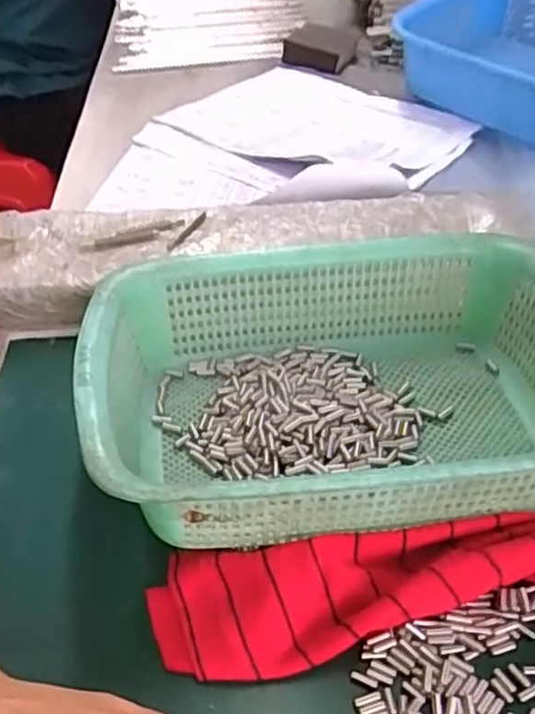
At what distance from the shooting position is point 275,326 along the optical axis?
19.85 inches

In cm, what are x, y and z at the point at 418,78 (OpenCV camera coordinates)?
(16.6, -29.4, 84.7)

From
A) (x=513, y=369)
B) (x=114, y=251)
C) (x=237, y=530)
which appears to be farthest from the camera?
(x=114, y=251)

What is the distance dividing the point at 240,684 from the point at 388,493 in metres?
0.119

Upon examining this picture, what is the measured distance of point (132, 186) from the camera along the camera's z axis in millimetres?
729

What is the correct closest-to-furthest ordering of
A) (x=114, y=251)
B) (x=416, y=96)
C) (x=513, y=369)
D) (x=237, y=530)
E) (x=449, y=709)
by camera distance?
(x=449, y=709) → (x=237, y=530) → (x=513, y=369) → (x=114, y=251) → (x=416, y=96)

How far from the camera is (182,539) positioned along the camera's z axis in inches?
13.90

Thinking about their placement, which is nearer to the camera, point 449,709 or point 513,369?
point 449,709

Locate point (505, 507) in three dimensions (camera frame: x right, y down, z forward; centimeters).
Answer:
(12.6, 8.1, 35.9)

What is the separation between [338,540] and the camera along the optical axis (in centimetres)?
35.2

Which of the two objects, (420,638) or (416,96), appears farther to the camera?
(416,96)

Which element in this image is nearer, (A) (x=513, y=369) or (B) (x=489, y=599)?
(B) (x=489, y=599)

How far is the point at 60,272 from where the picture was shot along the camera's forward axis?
533mm

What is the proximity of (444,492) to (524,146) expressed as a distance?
55.6 centimetres

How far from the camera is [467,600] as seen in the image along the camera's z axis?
0.338m

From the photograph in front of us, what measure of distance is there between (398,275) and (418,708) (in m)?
0.294

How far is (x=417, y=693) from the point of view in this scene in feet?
1.009

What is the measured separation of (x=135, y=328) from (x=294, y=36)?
69.5cm

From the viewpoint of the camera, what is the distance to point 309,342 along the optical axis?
0.510 meters

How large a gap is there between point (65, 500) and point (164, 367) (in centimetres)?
11.8

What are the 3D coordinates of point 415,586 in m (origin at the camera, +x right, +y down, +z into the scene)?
(0.074, 0.115, 0.331)

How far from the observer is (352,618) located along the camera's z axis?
0.326 metres

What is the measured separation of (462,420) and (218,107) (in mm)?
554
